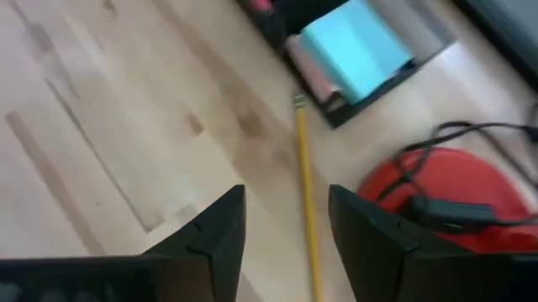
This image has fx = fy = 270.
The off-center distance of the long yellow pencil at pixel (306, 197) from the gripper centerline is 21 mm to the right.
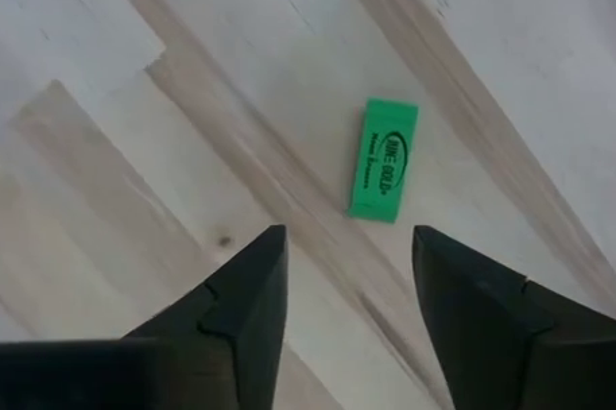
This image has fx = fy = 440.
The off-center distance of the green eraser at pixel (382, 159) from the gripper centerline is 13 mm to the right.
